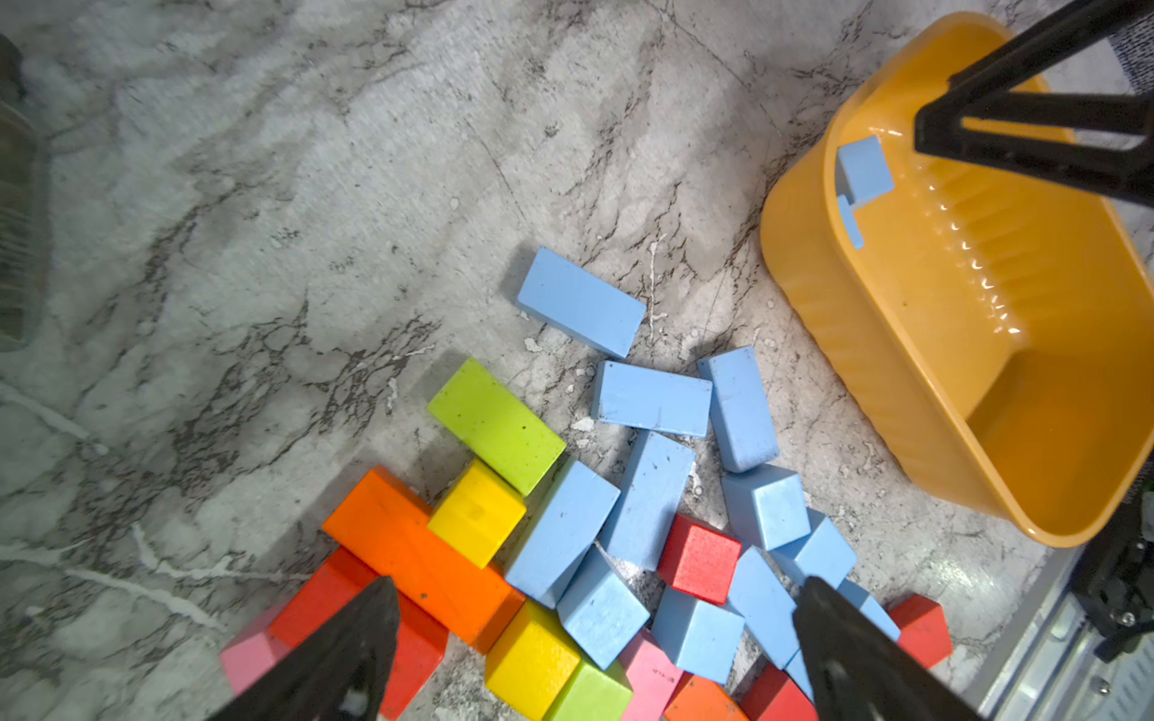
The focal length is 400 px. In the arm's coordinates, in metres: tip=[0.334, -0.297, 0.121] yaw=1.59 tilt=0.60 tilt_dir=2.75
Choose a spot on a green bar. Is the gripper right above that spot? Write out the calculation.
Green bar: at (475, 407)
Spot straight below the gripper: (531, 493)
Error right in the image ≈ -0.027 m
Error up in the image ≈ 0.041 m
Image right, in the arm's axes = (cos(yaw), sin(yaw)) = (cos(1.59), sin(1.59)) = (-0.019, 1.000)
Image up, in the arm's axes = (-sin(yaw), cos(yaw)) = (-1.000, -0.019)
Move = error right × image right + error up × image up = -0.027 × (-0.019, 1.000) + 0.041 × (-1.000, -0.019) = (-0.040, -0.028) m
Target = tip + move = (0.334, -0.297) + (-0.040, -0.028) = (0.294, -0.325) m
Distance to move = √((-0.040)² + (-0.028)²) = 0.049 m
Lined up (within 0.02 m)? 0.049 ≥ 0.02, so no
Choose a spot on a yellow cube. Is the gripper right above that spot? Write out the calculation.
Yellow cube: at (475, 519)
Spot straight below the gripper: (531, 493)
Error right in the image ≈ -0.026 m
Error up in the image ≈ -0.002 m
Image right, in the arm's axes = (cos(yaw), sin(yaw)) = (cos(1.59), sin(1.59)) = (-0.019, 1.000)
Image up, in the arm's axes = (-sin(yaw), cos(yaw)) = (-1.000, -0.019)
Move = error right × image right + error up × image up = -0.026 × (-0.019, 1.000) + (-0.002) × (-1.000, -0.019) = (0.002, -0.026) m
Target = tip + move = (0.334, -0.297) + (0.002, -0.026) = (0.336, -0.323) m
Distance to move = √(0.002² + (-0.026)²) = 0.026 m
Lined up (within 0.02 m)? 0.026 ≥ 0.02, so no
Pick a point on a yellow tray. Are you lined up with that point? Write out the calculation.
Yellow tray: at (979, 326)
Spot straight below the gripper: (531, 493)
Error right in the image ≈ 0.300 m
Error up in the image ≈ 0.089 m
Image right, in the arm's axes = (cos(yaw), sin(yaw)) = (cos(1.59), sin(1.59)) = (-0.019, 1.000)
Image up, in the arm's axes = (-sin(yaw), cos(yaw)) = (-1.000, -0.019)
Move = error right × image right + error up × image up = 0.300 × (-0.019, 1.000) + 0.089 × (-1.000, -0.019) = (-0.095, 0.298) m
Target = tip + move = (0.334, -0.297) + (-0.095, 0.298) = (0.239, 0.001) m
Distance to move = √((-0.095)² + 0.298²) = 0.313 m
Lined up (within 0.02 m)? 0.313 ≥ 0.02, so no
